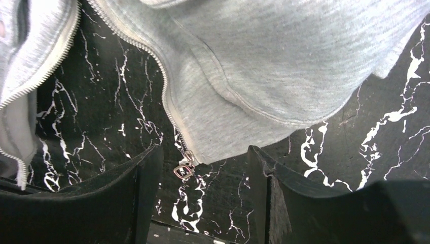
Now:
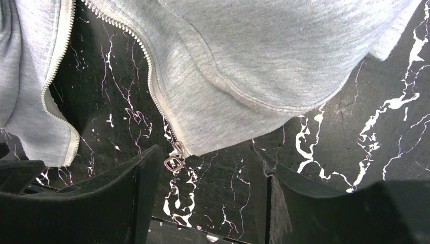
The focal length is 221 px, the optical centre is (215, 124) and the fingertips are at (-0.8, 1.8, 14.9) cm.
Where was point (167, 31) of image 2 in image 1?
[180, 48]
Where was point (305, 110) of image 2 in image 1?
[311, 123]
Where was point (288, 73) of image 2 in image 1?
[296, 90]
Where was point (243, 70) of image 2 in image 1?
[253, 85]
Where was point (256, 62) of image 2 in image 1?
[265, 79]
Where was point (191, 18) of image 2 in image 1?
[206, 37]
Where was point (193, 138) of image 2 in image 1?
[203, 148]
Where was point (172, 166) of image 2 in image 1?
[182, 174]
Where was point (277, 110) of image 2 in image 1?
[285, 123]
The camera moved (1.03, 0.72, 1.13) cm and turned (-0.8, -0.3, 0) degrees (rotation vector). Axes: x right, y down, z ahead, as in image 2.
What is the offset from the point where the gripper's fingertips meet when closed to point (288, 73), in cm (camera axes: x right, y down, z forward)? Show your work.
In image 1: (296, 90)
Lens distortion: small
Corrected for the turn = (296, 90) rotated by (0.8, 0.3, 0) degrees = (297, 87)
Shift in y = 87 - 73 = 14 px
Pixels from centre = 87 - 124 = -37 px
Depth = (focal length × move down - pixels from centre × move ahead) / shift = (221 × 0.72 - (-37) × 1.13) / 14 = (159.12 - (-41.81)) / 14 = 200.93 / 14 = 14.4 cm
Right of the camera = (x - centre x) × depth / focal length = (288 - 215) × 14.4 / 221 = 4.8 cm
Down from the camera = (y - centre y) × depth / focal length = (73 - 124) × 14.4 / 221 = -3.3 cm
From the fingertips = (right, down, depth) - fingertips = (4.8, -3.3, 14.4) - (-0.8, 1.8, 14.9) = (5.6, -5.1, -0.5) cm
Between the fingers? no
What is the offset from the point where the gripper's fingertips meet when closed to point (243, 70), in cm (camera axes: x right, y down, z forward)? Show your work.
In image 1: (253, 85)
Lens distortion: small
Corrected for the turn = (253, 85) rotated by (0.8, 0.3, 0) degrees = (254, 82)
Shift in y = 82 - 70 = 12 px
Pixels from centre = 82 - 124 = -42 px
Depth = (focal length × move down - pixels from centre × move ahead) / shift = (221 × 0.72 - (-42) × 1.13) / 12 = (159.12 - (-47.46)) / 12 = 206.58 / 12 = 17.2 cm
Right of the camera = (x - centre x) × depth / focal length = (243 - 215) × 17.2 / 221 = 2.2 cm
Down from the camera = (y - centre y) × depth / focal length = (70 - 124) × 17.2 / 221 = -4.2 cm
From the fingertips = (right, down, depth) - fingertips = (2.2, -4.2, 17.2) - (-0.8, 1.8, 14.9) = (3.0, -6.0, 2.3) cm
Between the fingers? no
